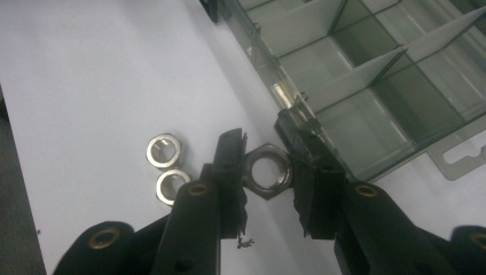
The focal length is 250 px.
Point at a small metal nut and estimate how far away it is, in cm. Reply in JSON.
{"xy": [167, 140], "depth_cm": 15.4}
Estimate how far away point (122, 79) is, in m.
0.178
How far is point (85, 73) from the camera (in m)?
0.180
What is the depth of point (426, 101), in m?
0.130
